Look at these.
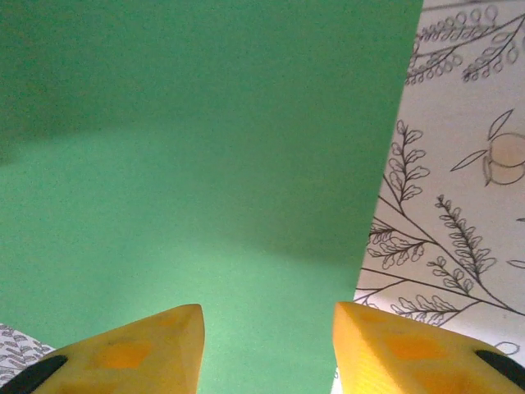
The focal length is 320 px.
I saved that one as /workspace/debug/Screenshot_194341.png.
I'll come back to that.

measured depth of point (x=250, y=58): 10.0 centimeters
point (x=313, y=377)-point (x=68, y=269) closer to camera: point (x=313, y=377)
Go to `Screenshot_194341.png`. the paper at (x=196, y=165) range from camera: 11.5 centimeters
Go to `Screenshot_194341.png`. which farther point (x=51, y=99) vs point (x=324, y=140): point (x=51, y=99)
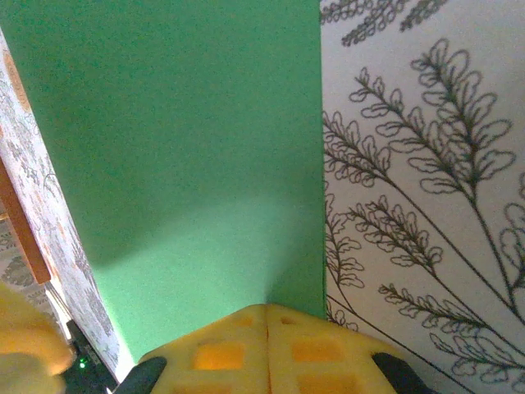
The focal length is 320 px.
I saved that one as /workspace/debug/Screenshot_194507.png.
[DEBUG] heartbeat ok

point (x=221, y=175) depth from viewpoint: 8.2 centimeters
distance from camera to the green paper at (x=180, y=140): 8.9 centimeters
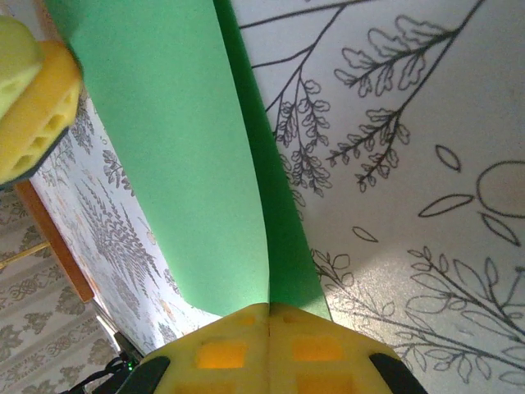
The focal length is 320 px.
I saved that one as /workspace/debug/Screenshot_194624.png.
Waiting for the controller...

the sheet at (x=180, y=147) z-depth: 10.2 centimeters
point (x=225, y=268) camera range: 11.7 centimeters
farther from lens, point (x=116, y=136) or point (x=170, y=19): point (x=116, y=136)
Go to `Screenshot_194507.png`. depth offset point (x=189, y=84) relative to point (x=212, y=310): -3.5 centimeters
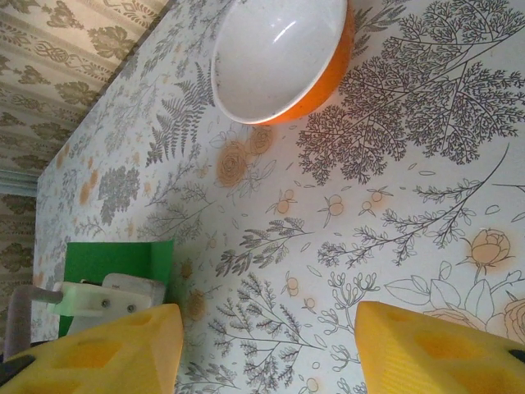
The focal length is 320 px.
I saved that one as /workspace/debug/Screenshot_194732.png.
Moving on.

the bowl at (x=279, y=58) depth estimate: 26.3 centimeters
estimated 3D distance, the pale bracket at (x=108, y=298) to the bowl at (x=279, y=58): 22.6 centimeters
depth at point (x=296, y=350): 23.3 centimeters
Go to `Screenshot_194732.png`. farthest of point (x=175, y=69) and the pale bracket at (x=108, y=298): point (x=175, y=69)
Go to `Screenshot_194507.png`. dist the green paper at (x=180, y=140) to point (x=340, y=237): 5.1 centimeters
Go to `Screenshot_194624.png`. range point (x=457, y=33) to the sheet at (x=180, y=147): 8.0 centimeters
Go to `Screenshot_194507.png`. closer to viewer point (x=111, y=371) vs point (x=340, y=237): point (x=340, y=237)
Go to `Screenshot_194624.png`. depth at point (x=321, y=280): 8.3 centimeters
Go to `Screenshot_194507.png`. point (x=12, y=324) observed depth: 6.8 centimeters
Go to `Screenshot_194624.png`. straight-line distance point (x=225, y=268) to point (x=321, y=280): 4.5 centimeters
